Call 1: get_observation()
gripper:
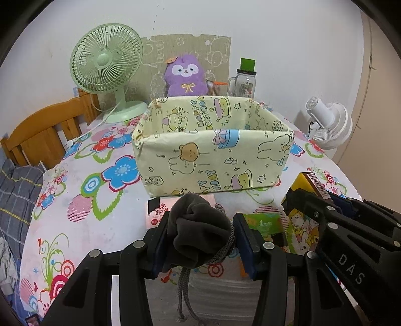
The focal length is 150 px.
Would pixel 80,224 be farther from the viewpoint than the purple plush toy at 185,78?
No
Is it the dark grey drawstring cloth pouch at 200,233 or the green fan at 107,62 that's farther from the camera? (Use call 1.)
The green fan
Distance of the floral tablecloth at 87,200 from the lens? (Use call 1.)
Approx. 20.0 centimeters
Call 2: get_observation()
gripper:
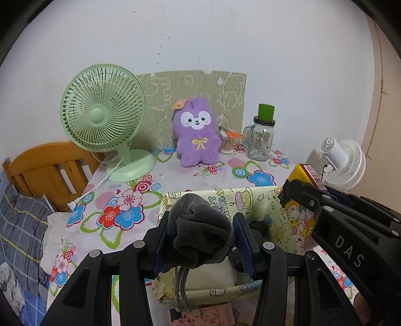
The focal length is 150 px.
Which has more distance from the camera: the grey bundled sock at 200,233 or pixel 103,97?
Pixel 103,97
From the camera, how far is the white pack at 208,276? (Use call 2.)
Approx. 18.8 centimeters
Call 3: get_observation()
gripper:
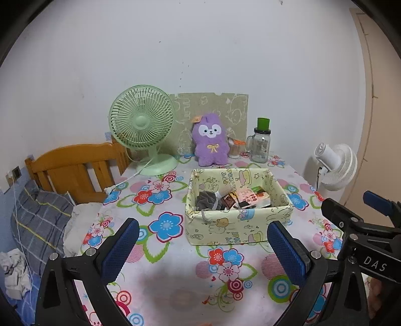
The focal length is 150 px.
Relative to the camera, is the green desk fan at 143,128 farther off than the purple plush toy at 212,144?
No
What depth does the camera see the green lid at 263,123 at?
Approx. 55.3 centimeters
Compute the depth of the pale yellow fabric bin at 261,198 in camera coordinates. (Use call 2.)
Approx. 24.9 centimeters
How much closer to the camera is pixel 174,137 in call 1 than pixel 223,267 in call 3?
10.2 centimeters
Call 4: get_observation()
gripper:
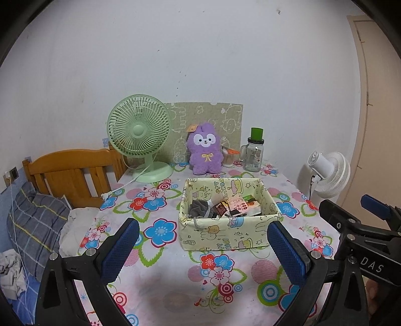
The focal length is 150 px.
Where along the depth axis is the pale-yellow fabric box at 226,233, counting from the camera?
Approx. 26.4 centimeters
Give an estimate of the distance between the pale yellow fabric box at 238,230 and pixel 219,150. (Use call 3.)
Approx. 38.3 centimeters
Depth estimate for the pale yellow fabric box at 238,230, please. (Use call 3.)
Approx. 25.5 centimeters
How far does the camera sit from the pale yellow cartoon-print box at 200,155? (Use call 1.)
Approx. 16.4 centimeters
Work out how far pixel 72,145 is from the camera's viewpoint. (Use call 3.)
Approx. 61.0 centimeters
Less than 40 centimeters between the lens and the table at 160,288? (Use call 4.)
Yes
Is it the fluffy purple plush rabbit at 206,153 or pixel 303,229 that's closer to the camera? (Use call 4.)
Pixel 303,229
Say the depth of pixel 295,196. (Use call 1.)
Approx. 12.1 centimeters
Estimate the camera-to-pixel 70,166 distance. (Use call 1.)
Approx. 25.9 centimeters
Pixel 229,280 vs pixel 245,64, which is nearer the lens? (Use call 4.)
Pixel 229,280
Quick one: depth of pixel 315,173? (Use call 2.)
Approx. 11.4 centimeters
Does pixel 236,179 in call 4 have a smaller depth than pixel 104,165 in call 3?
Yes
